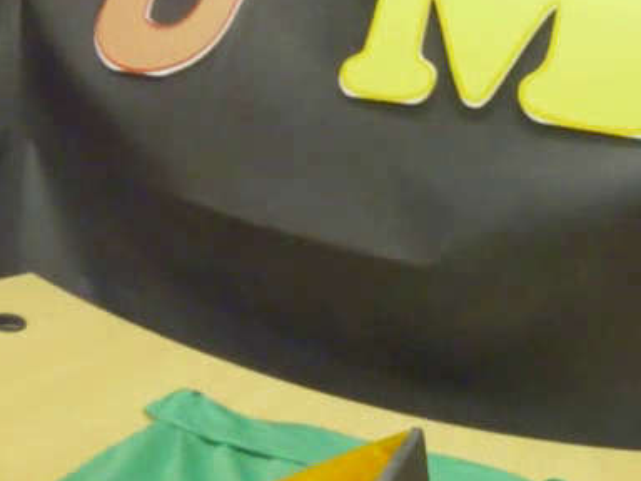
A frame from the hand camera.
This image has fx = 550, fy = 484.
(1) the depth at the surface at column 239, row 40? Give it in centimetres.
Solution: Approximately 60.9 centimetres
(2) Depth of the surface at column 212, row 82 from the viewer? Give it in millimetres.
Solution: Approximately 624 millimetres
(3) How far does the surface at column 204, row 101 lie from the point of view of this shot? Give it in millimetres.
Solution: Approximately 630 millimetres
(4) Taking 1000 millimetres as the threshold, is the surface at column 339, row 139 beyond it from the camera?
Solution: No
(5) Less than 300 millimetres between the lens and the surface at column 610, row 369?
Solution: No
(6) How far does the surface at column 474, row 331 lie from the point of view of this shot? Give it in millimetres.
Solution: Approximately 518 millimetres
